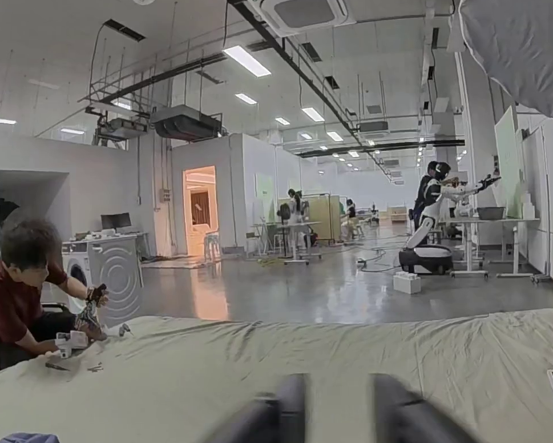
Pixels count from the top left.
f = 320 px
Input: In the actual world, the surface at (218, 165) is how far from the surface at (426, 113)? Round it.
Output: 17 ft
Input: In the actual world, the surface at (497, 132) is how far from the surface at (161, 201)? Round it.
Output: 25 ft
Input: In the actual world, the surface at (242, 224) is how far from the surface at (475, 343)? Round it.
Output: 23 ft
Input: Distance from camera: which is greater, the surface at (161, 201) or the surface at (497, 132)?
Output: The surface at (161, 201)
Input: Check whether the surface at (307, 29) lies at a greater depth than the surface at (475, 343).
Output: Yes
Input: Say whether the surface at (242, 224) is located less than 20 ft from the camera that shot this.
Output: No
